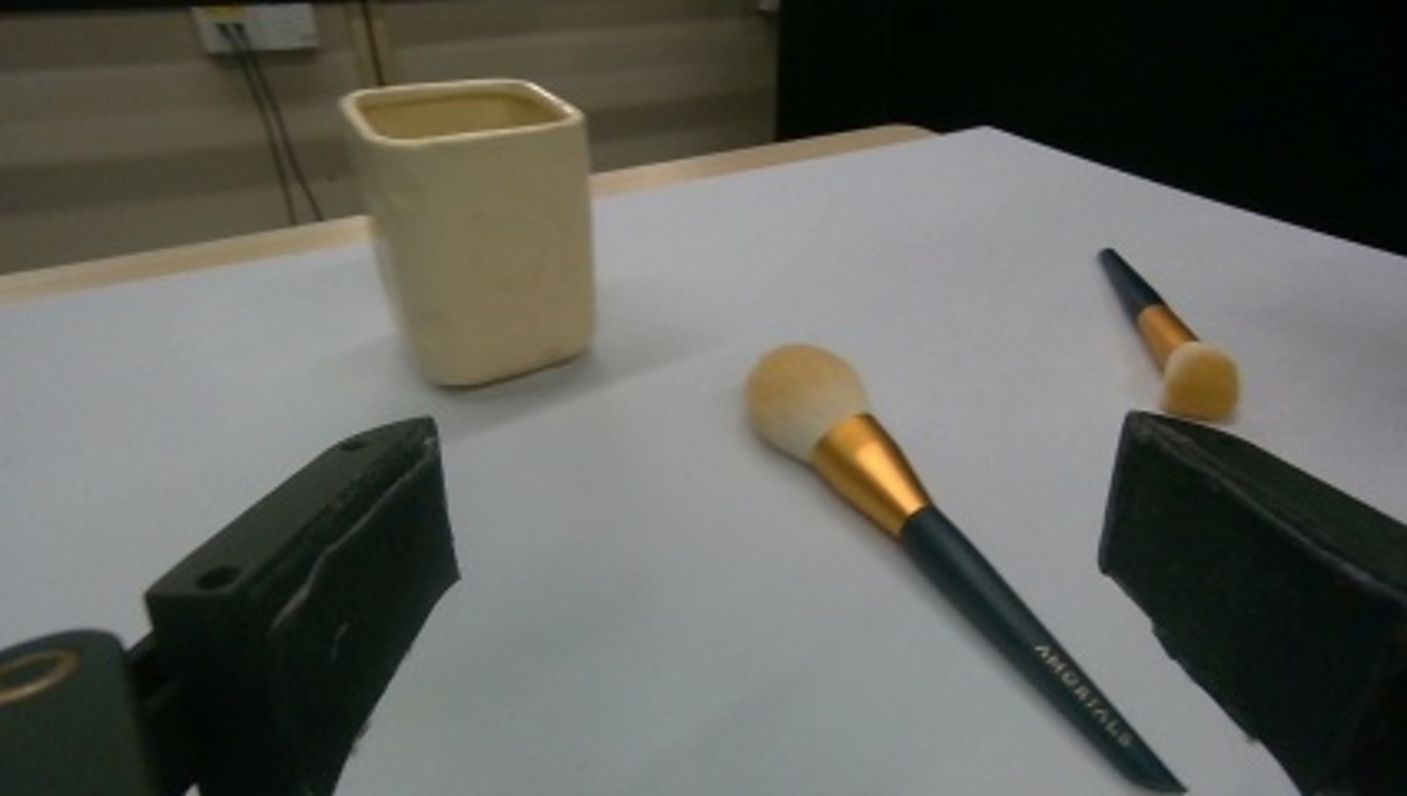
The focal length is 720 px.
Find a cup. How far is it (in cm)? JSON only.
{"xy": [472, 160], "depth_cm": 25.8}
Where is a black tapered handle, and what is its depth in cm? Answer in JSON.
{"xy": [934, 542], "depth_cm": 23.3}
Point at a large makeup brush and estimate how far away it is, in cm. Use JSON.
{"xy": [808, 402], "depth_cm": 27.4}
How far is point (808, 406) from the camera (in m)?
0.27
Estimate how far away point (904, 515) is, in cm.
24.3
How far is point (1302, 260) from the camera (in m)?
0.46
